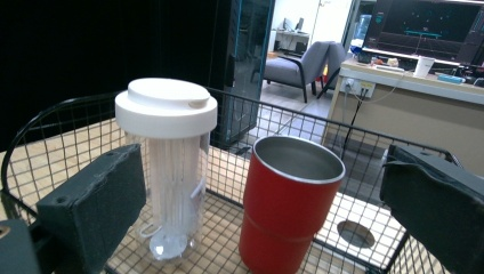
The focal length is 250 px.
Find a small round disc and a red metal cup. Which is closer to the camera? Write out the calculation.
Small round disc: at (355, 233), depth: about 34.5 cm
Red metal cup: at (291, 200), depth: about 20.0 cm
Comparison: 20.0 < 34.5
Closer: red metal cup
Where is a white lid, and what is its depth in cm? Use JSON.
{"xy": [167, 112], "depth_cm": 18.5}
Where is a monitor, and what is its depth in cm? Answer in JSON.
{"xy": [428, 26], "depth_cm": 144.8}
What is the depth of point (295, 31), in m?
4.597
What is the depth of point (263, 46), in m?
1.916
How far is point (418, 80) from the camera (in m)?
1.214
